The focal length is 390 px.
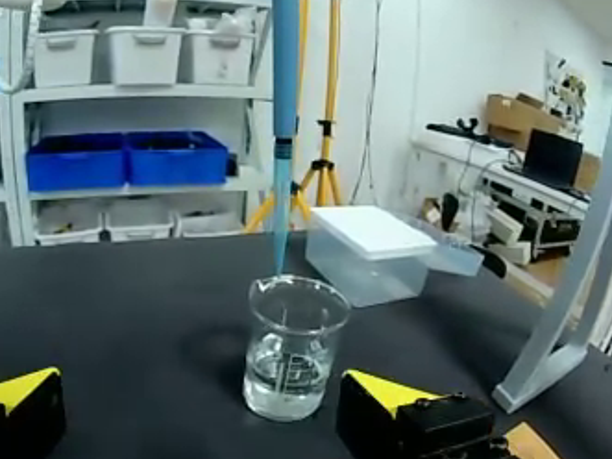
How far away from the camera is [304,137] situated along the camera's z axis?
7.622ft

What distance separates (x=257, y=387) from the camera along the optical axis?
0.24 m

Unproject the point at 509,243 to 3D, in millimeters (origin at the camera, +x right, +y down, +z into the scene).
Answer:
(1545, 89, 2641)

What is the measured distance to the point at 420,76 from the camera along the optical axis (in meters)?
2.61

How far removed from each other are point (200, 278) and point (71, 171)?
1245mm

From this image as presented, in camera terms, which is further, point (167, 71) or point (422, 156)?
point (422, 156)

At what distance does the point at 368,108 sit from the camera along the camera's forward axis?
2.47m

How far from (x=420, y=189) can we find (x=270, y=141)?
124.9cm

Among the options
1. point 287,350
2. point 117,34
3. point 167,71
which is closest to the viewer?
point 287,350

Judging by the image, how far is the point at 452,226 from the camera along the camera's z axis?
7.388ft

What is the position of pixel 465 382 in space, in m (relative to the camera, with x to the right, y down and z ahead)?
(0.145, 0.126, 0.301)

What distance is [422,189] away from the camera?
2.83 meters

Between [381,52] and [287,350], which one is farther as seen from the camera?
[381,52]

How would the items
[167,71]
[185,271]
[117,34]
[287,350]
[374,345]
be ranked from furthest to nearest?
[167,71] > [117,34] > [185,271] > [374,345] > [287,350]

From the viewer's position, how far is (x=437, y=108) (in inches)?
108.90

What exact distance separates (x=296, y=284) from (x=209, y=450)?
0.404 feet

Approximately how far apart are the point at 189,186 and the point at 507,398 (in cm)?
150.0

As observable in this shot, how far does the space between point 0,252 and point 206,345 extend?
31.8 cm

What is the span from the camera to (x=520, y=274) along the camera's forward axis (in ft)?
6.86

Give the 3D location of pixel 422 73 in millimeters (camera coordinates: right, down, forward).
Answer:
(900, -1108, 2608)

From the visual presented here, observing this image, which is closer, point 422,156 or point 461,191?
point 422,156

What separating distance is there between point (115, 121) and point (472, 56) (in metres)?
2.72

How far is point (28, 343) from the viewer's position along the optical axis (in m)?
0.25
